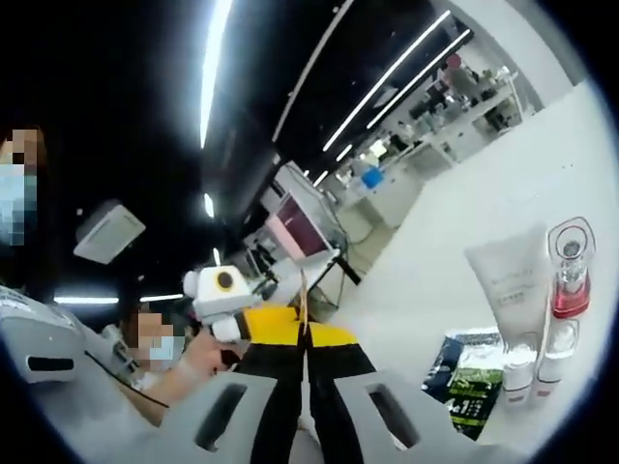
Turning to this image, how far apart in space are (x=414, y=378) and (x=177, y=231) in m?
4.33

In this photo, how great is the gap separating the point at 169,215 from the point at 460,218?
3895mm

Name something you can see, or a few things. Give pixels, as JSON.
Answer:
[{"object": "white tube", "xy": [510, 282]}, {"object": "white table", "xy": [503, 184]}]

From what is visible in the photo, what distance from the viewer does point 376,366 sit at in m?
0.29

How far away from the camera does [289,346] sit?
8.2cm

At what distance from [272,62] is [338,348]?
326.3cm

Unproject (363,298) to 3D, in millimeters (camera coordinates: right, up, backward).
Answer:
(162, -186, -553)

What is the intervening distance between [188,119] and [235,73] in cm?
90.8

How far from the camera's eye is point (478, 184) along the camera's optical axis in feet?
1.62

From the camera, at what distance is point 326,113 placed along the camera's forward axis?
14.261ft

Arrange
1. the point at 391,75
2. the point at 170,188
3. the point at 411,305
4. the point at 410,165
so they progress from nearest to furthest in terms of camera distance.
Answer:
1. the point at 411,305
2. the point at 410,165
3. the point at 170,188
4. the point at 391,75

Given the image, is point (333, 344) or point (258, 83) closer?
point (333, 344)

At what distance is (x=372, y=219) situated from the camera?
373.7 centimetres

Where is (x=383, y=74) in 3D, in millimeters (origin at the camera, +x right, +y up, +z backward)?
(1837, 3792, -3571)

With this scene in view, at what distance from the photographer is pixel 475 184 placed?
51.3cm

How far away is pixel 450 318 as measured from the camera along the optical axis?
0.25 m

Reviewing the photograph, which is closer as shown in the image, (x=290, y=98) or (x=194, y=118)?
(x=194, y=118)

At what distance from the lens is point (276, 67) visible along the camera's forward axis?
7.374 feet
